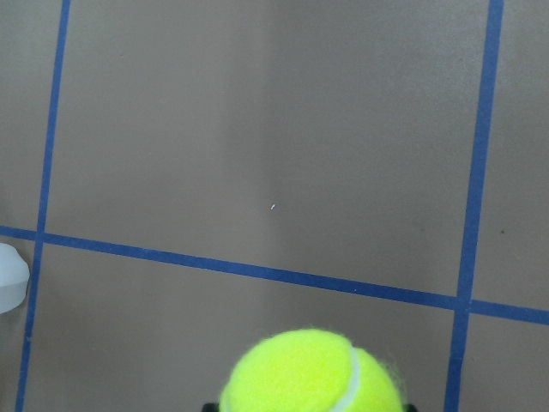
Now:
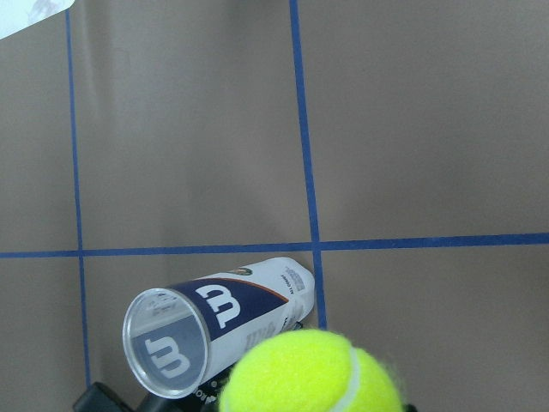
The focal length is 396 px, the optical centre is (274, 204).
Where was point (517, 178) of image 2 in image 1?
[228, 203]
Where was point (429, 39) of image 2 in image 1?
[183, 41]
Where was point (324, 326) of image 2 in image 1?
[30, 326]
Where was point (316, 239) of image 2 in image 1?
[41, 230]
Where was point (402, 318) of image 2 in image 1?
[103, 329]
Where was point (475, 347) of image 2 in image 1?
[161, 369]
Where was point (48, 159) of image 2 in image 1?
out of view
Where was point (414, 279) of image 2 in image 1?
[122, 289]
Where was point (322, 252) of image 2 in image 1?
[45, 245]
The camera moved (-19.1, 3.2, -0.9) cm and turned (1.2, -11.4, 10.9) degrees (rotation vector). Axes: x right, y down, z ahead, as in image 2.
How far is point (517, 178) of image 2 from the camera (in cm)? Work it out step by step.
Same point in image 1: (228, 203)
Lens distortion: small
With the camera's turn undone = (228, 203) rotated by (-1.2, 11.4, -10.9) degrees = (308, 212)
Parallax in x = 308 - 517 = -209 px
Pixels from centre = 308 - 274 = 34 px
Depth = (focal length · move right - pixels from centre · move ahead) / parallax = (396 · (-19.1) - 34 · (-0.9)) / (-209) = (-7563.6 - (-30.6)) / (-209) = -7533 / (-209) = 36.0 cm
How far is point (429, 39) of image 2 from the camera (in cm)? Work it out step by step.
Same point in image 1: (183, 41)
Lens distortion: small
With the camera's turn undone = (183, 41) rotated by (-1.2, 11.4, -10.9) degrees = (236, 68)
Parallax in x = 236 - 429 = -193 px
Pixels from centre = 236 - 274 = -38 px
Depth = (focal length · move right - pixels from centre · move ahead) / parallax = (396 · (-19.1) - (-38) · (-0.9)) / (-193) = (-7563.6 - 34.2) / (-193) = -7597.8 / (-193) = 39.4 cm
